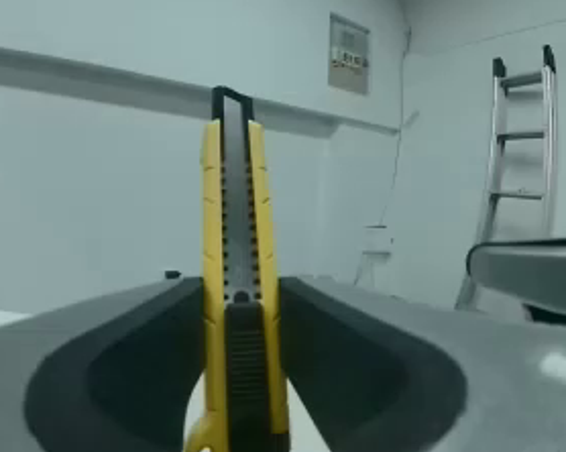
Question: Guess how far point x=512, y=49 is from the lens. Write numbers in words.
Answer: One hundred sixty-three centimetres.

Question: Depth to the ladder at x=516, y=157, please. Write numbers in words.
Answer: One hundred seventy-nine centimetres.

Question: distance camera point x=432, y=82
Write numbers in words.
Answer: Two hundred thirteen centimetres.

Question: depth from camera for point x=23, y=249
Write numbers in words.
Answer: One hundred twenty-six centimetres.

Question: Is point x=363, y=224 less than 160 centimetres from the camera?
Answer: No.

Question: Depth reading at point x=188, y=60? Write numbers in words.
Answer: One hundred thirty-eight centimetres.

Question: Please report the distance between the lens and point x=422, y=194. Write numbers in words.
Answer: Two hundred thirty centimetres.

